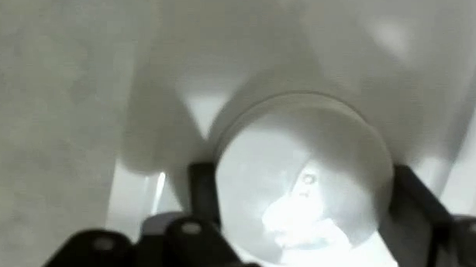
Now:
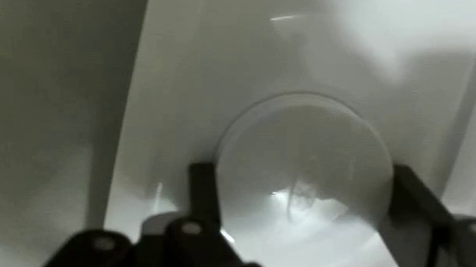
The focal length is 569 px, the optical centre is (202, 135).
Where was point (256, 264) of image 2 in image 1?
on the gripper
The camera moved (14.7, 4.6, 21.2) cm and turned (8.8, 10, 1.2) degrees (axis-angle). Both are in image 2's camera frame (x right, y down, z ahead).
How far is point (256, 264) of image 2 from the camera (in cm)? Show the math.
Match in image 1: it moves with the camera, so can't triangulate
Depth ≈ 10.4 cm
